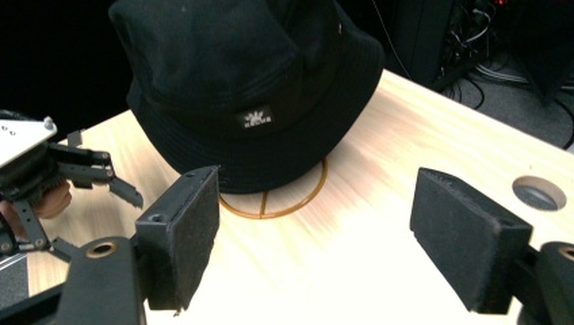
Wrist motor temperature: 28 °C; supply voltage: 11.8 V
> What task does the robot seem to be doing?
Handling a black bucket hat
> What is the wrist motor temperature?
28 °C
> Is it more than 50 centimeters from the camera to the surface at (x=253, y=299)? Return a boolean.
False
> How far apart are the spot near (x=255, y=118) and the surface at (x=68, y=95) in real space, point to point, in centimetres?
About 105.9 centimeters.
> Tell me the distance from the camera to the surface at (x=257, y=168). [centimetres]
About 32.0 centimeters.
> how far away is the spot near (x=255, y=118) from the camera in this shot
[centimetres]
About 25.8 centimeters.
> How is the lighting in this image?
The tabletop is brightly lit and washed out in places, while the background is very dark.
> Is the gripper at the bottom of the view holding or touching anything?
No, its jaws are open with nothing between them but the view of the table.
